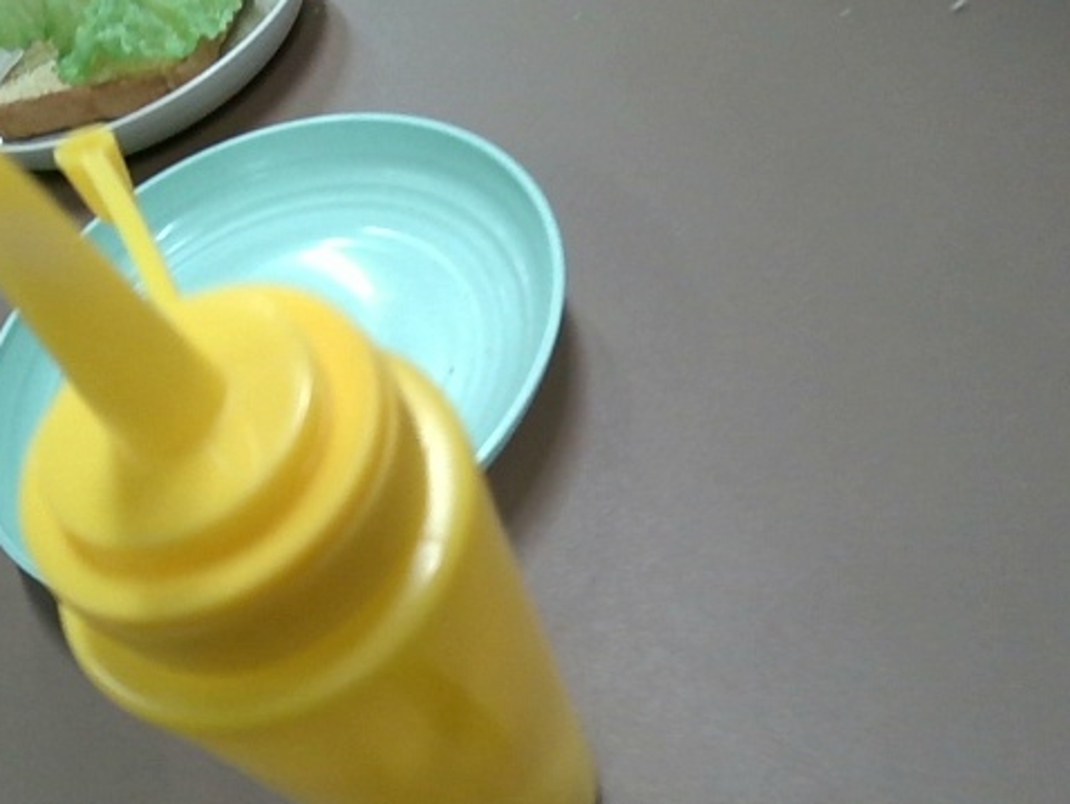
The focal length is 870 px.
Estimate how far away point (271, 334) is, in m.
0.08
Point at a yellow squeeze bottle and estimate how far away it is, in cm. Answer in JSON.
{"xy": [269, 547], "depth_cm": 7.4}
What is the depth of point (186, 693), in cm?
8.0
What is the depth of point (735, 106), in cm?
30.2
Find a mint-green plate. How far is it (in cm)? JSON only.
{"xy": [399, 218], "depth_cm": 30.6}
